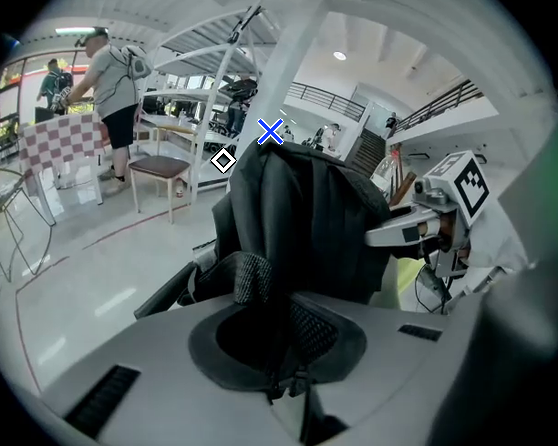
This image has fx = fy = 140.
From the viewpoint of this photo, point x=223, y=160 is 1.70 m away.
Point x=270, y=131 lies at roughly 1.30 m from the camera.
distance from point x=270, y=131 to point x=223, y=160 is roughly 0.78 m
